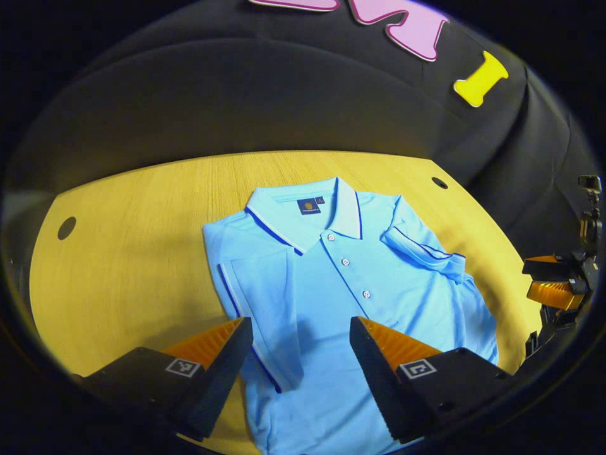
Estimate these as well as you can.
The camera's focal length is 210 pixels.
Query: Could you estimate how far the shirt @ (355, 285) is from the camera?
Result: 8.2 inches
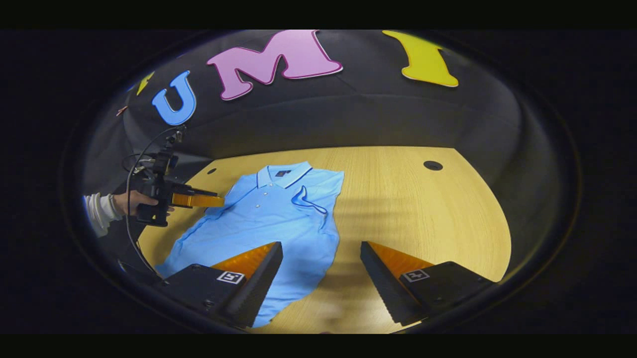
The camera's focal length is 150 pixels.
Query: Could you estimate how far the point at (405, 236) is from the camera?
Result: 8.9 inches
